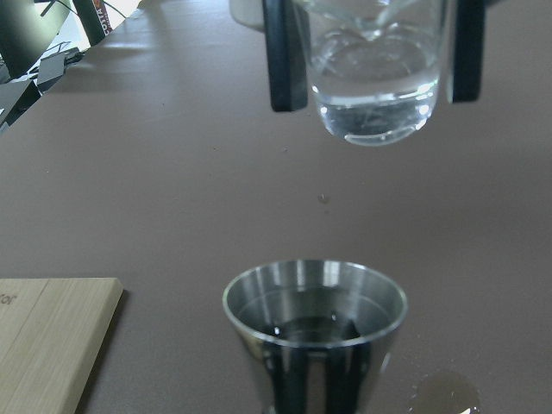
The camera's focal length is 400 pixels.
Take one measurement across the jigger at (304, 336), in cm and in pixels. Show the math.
Physical span ~ 3.8 cm
Edge pixels: (239, 336), (393, 336)
Span in pixels = 393 - 239 = 154 px
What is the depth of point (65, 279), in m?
0.356
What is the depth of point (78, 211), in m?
0.452
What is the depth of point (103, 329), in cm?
32.5
